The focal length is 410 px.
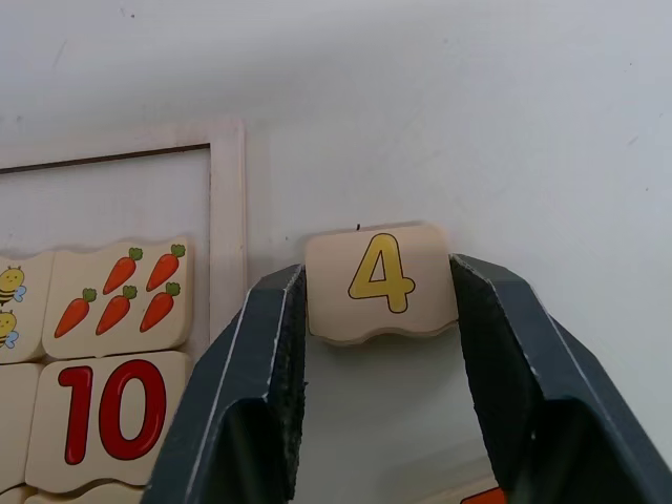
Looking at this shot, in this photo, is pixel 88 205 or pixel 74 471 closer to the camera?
pixel 74 471

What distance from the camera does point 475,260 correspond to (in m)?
0.093

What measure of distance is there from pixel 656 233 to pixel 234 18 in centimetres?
14.0

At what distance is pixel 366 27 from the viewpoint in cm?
13.1

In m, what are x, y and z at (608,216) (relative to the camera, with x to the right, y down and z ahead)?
(0.071, -0.008, 0.106)

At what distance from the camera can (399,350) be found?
0.098 meters

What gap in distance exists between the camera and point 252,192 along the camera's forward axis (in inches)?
4.48

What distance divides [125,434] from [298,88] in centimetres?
10.3

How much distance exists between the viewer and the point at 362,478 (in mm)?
89

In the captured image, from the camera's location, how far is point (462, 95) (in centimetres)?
12.1

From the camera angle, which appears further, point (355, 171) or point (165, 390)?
point (355, 171)

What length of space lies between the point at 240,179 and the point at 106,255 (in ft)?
0.132

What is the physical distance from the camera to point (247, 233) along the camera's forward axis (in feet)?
0.359

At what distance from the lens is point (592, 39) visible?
0.408ft

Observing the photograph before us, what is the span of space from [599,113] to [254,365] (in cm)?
11.7

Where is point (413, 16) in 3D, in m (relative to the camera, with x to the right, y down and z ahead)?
(0.025, -0.075, 0.132)

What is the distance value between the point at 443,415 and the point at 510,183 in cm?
6.3

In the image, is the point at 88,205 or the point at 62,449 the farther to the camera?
the point at 88,205

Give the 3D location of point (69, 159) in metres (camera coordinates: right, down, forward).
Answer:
(-0.079, -0.026, 0.120)

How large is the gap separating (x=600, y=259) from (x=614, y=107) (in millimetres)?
47

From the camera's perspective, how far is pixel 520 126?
116 mm
